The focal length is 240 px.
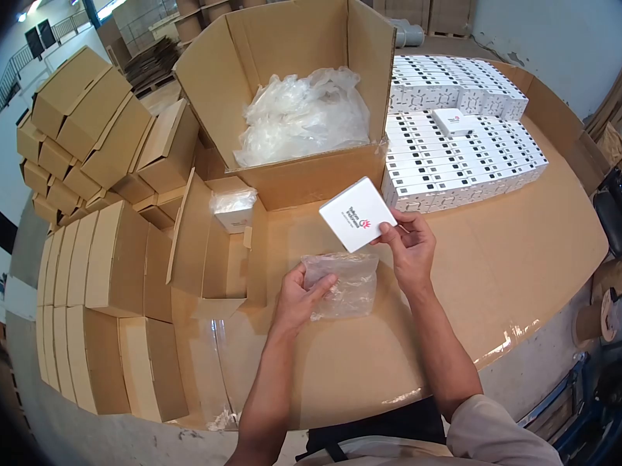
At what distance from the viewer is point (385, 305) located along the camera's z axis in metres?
0.423

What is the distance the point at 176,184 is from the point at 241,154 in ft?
0.564

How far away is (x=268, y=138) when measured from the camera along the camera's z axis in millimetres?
472

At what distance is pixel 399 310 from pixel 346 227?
0.208m

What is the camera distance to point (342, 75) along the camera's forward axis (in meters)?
0.488

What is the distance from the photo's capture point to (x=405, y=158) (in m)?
0.453

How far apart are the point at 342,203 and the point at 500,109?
61.6 centimetres

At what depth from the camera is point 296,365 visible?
15.03 inches

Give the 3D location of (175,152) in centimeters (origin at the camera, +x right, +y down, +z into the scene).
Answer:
(-29.5, -16.8, 43.6)

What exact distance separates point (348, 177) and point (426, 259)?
22.2 centimetres

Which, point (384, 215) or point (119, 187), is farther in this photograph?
point (119, 187)

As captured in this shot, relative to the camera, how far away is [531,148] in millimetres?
427

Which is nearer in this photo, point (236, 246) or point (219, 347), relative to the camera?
point (219, 347)

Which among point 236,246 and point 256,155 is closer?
point 256,155

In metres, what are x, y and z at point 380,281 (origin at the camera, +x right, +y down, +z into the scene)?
(0.135, 0.096, 0.447)

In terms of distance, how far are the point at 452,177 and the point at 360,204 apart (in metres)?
0.251

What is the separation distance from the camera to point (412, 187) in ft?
1.378

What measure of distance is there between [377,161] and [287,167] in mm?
171

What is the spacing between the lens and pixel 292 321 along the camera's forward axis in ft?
1.162

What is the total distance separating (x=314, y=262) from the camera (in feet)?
1.226

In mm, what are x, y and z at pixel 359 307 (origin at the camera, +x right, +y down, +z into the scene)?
(82, 130, 396)
